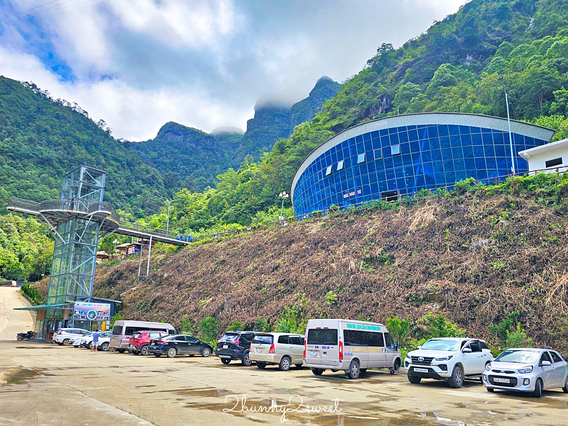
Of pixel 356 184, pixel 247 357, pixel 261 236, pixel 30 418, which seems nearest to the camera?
pixel 30 418

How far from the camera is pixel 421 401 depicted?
967cm

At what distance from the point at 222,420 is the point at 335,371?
9.32m

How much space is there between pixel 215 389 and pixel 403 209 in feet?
75.0

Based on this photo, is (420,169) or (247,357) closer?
(247,357)

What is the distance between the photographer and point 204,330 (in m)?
28.2

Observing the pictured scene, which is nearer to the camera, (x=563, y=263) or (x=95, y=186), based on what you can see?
(x=563, y=263)

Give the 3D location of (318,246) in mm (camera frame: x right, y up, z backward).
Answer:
(2731, -2652, -31251)

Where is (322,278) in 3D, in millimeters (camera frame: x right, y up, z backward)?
(2622, -4463, -27048)

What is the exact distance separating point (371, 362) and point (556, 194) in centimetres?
1654

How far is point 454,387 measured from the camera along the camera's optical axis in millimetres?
12597

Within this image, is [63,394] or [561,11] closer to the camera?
[63,394]

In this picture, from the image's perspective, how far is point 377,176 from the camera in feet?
140

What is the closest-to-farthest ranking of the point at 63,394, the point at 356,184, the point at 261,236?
the point at 63,394 → the point at 261,236 → the point at 356,184

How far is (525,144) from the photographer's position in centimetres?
3964

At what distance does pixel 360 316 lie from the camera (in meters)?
22.4

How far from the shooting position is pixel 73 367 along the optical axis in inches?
589

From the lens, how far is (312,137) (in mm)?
77940

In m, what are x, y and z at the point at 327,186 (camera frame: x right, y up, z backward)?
(5.29, 3.22, -48.07)

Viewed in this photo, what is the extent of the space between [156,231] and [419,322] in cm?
3567

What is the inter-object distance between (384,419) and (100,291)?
45967 millimetres

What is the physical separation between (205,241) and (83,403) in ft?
120

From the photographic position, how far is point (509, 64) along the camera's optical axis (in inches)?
2624
